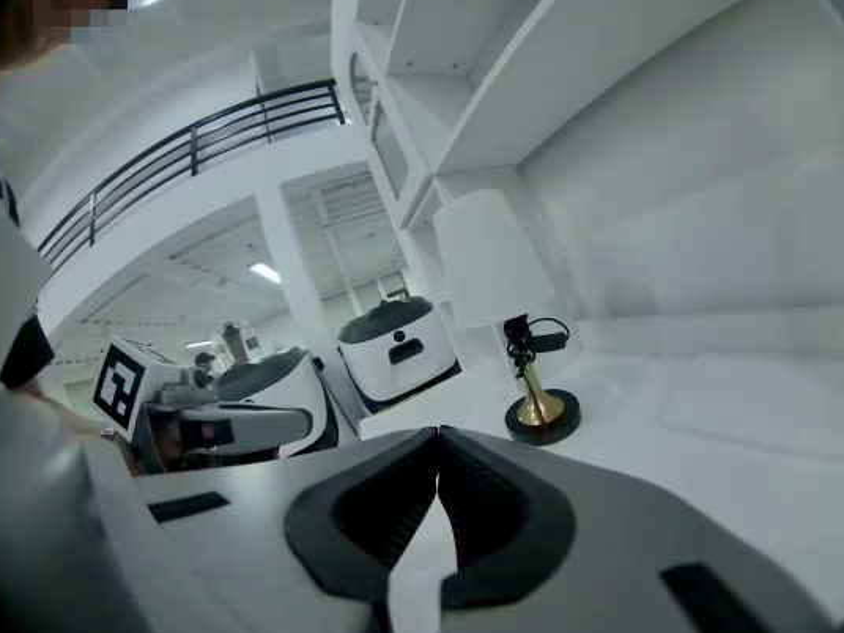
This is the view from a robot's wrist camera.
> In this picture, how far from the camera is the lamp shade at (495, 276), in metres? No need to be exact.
0.30 metres
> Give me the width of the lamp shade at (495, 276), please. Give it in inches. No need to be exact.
5 inches
